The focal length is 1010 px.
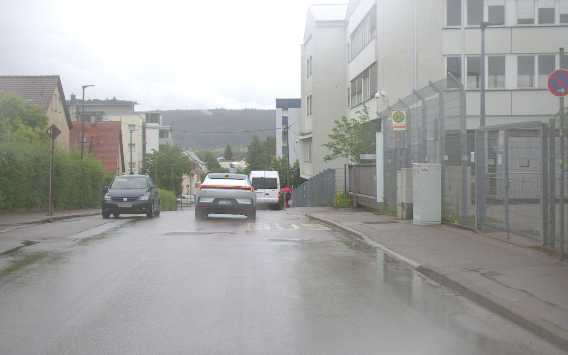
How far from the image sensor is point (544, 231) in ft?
56.9

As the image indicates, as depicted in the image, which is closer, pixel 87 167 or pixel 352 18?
pixel 87 167

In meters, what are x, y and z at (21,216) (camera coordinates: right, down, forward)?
(-7.95, 1.29, 30.94)

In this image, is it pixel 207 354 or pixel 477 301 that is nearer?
pixel 207 354

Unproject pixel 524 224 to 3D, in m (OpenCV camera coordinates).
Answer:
(4.46, 0.92, 18.68)

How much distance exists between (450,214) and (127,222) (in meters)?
14.0

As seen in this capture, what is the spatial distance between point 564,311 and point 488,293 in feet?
4.82

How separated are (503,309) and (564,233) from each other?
6042mm

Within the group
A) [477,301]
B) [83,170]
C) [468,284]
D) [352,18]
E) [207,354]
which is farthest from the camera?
[352,18]

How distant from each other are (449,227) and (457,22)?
127ft

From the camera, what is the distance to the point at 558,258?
15743 mm

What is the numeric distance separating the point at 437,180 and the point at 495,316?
559 inches

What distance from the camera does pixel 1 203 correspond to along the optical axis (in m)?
32.4

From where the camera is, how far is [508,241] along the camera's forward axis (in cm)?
1903

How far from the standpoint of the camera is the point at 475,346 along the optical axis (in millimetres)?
8784

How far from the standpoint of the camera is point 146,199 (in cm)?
3556

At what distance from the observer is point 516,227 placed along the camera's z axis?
19.1 metres

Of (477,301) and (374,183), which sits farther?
(374,183)

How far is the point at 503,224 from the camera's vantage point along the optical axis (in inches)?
797

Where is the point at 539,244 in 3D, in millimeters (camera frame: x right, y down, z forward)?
(4589, 1251, 18066)

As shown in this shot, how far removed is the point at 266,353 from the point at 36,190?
3049 cm

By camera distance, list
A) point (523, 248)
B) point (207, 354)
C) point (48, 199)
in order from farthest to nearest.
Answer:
point (48, 199) > point (523, 248) > point (207, 354)

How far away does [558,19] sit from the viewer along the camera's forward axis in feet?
195
